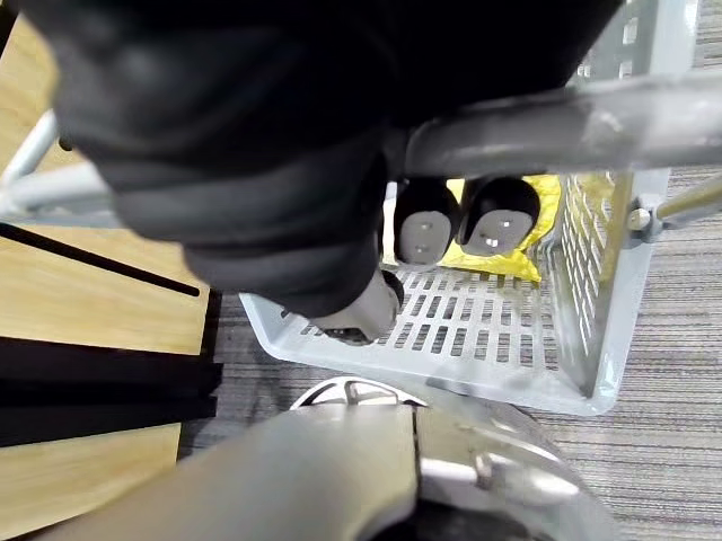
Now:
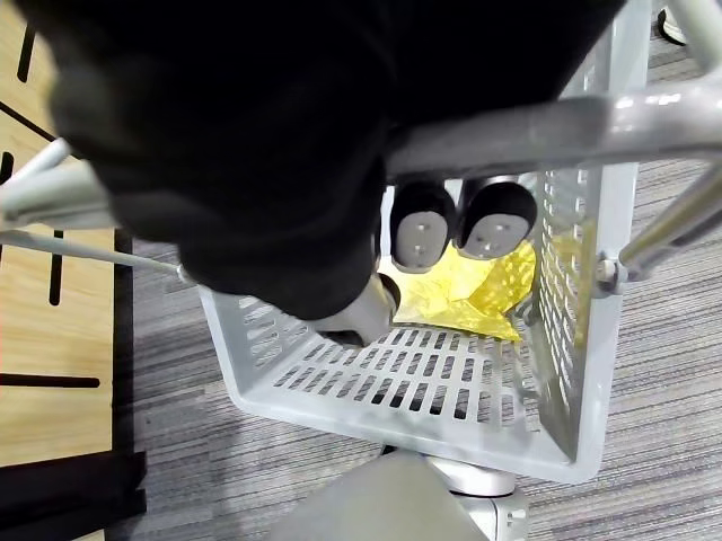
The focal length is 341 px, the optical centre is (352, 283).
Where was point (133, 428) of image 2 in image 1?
[216, 341]
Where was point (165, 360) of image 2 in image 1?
hidden
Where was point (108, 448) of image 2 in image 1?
[197, 352]
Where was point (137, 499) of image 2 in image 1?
[209, 404]
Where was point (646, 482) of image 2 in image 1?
out of view
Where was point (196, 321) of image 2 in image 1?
hidden
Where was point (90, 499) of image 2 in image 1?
[172, 395]
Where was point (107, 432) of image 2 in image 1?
[199, 338]
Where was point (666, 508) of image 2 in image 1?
out of view
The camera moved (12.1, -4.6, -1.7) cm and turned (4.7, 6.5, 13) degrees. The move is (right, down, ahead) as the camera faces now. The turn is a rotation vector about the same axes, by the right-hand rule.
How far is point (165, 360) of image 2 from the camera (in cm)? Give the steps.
In image 1: hidden, so can't triangulate
Depth ≈ 71.2 cm
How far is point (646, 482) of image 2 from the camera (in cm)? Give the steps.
In image 1: out of view, so can't triangulate
Depth ≈ 53.4 cm
